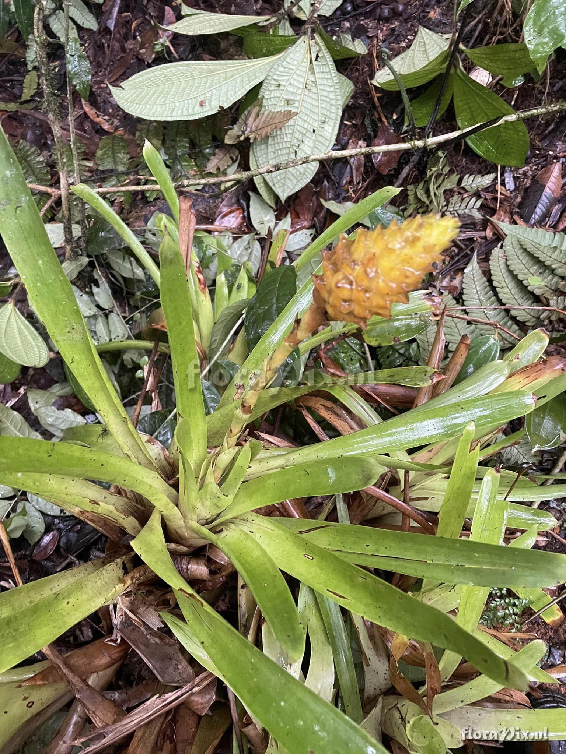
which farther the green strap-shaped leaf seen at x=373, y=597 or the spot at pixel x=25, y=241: spot at pixel x=25, y=241
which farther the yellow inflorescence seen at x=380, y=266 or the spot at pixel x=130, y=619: spot at pixel x=130, y=619
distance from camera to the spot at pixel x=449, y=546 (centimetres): 55.4
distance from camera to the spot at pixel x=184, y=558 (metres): 0.688
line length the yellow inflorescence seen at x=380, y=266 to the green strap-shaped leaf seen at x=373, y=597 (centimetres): 32.6
